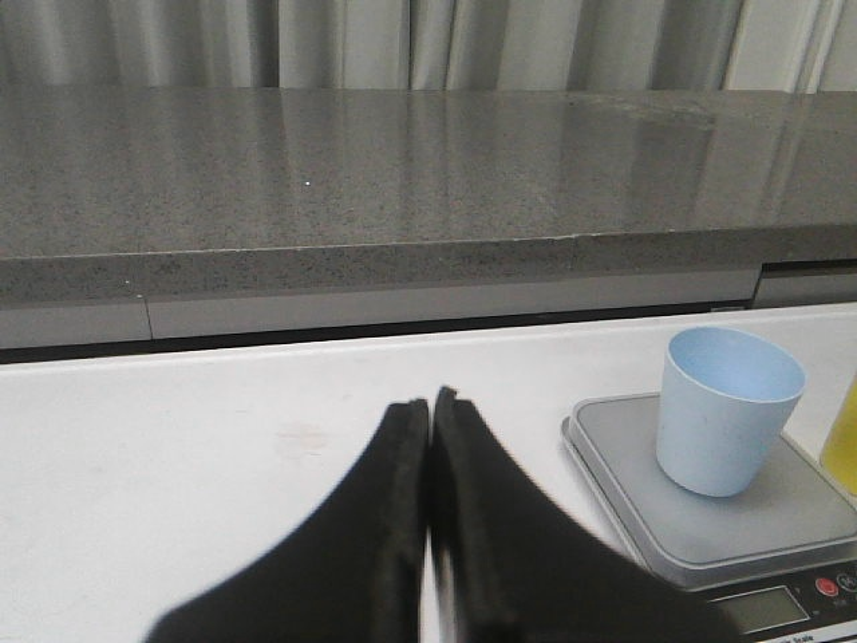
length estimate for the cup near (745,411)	10.0 cm.
